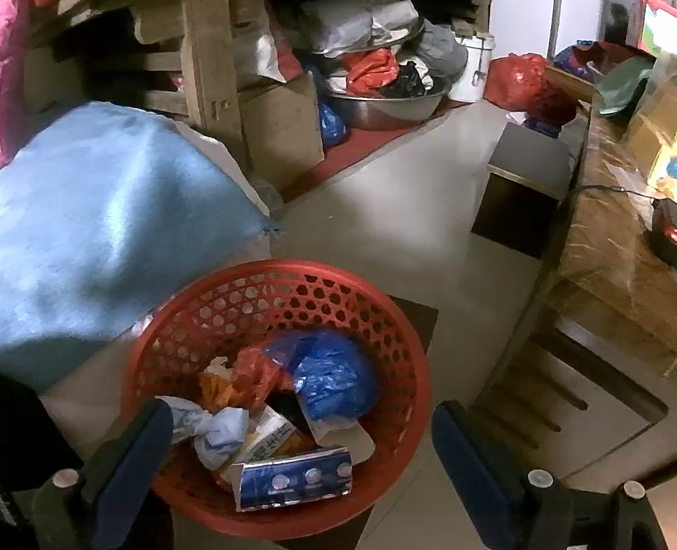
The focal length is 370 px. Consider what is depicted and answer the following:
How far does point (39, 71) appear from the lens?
0.760m

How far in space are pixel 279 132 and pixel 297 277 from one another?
68.7cm

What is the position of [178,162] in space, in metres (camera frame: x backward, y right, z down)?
(-0.337, -0.158, -0.116)

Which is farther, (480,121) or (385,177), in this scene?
(480,121)

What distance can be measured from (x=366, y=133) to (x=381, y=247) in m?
0.611

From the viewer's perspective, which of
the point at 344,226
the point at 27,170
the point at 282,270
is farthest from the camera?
the point at 344,226

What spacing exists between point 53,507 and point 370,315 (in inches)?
11.43

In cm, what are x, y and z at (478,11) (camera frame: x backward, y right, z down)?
(-146.3, 77.2, -137.6)

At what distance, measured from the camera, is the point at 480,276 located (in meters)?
0.816

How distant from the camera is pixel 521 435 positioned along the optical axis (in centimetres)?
35.9

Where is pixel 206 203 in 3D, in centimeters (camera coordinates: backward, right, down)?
(-33.3, -12.5, -7.0)

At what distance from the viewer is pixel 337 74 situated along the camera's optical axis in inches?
46.16

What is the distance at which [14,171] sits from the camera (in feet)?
1.270

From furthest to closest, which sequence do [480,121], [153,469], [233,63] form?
[480,121] > [233,63] > [153,469]

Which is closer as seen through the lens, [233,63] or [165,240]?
[165,240]

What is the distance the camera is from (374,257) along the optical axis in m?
0.855

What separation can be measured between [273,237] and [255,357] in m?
0.119

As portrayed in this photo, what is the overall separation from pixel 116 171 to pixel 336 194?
28.74 inches

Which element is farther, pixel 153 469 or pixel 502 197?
pixel 502 197

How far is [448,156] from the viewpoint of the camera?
120.1 cm

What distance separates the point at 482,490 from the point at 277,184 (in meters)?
0.999

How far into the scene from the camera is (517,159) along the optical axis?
2.617 ft

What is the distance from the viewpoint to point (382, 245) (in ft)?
2.899
